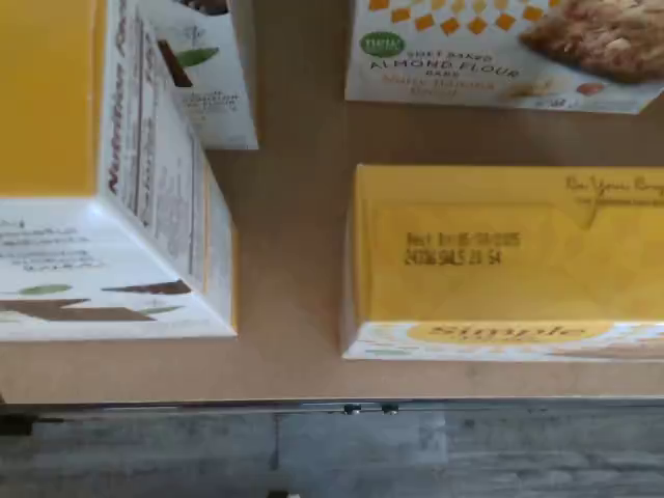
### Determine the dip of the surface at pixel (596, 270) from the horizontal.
Approximately 2°

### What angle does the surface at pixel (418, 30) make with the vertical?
Approximately 0°

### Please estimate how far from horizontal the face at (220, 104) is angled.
Approximately 90°

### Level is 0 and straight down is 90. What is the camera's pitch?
Approximately 76°

